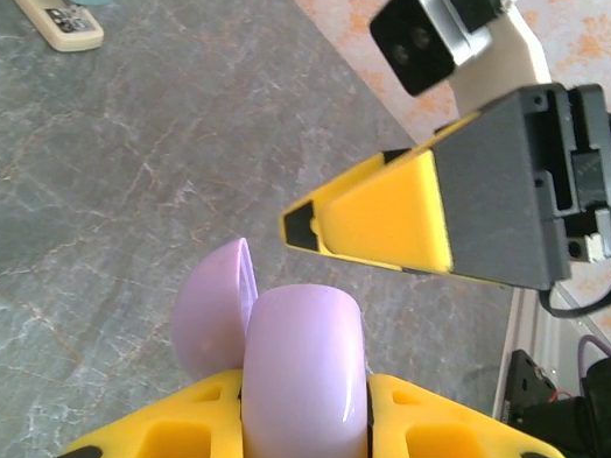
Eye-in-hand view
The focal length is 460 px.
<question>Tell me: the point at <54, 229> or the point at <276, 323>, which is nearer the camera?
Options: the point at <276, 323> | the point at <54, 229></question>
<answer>the point at <276, 323></answer>
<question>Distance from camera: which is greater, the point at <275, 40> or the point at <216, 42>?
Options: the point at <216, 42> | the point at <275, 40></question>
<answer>the point at <275, 40></answer>
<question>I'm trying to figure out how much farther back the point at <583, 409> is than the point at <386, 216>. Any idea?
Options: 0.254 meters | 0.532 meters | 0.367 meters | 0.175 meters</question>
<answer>0.254 meters</answer>
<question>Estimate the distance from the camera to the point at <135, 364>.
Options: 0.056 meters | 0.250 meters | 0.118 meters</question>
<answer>0.250 meters</answer>
